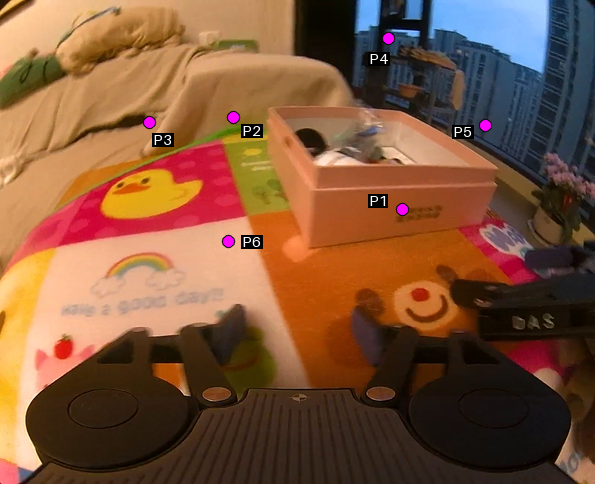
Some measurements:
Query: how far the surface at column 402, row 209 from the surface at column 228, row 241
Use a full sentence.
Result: A string stretched from the surface at column 402, row 209 to the surface at column 228, row 241 would measure 5.6 in.
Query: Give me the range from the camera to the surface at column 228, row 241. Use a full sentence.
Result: The camera is separated from the surface at column 228, row 241 by 8.6 in.
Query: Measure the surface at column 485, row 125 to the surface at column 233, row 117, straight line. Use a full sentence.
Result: The surface at column 485, row 125 and the surface at column 233, row 117 are 90.6 in apart.
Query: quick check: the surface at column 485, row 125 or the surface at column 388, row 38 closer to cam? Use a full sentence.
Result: In this photo, of the surface at column 485, row 125 and the surface at column 388, row 38, the one closer to the camera is the surface at column 485, row 125.
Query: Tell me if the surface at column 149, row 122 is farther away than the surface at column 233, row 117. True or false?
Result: True
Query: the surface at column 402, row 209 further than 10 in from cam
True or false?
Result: False
